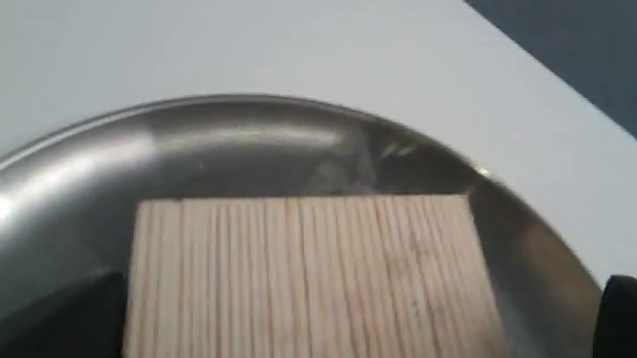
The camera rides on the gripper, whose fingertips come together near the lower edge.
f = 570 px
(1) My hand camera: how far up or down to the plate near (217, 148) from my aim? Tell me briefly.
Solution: Looks like 0.6 cm up.
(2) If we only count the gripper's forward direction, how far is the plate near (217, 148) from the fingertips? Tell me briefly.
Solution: Approx. 12.0 cm.
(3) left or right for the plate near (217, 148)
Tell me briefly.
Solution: From what I can see, left.
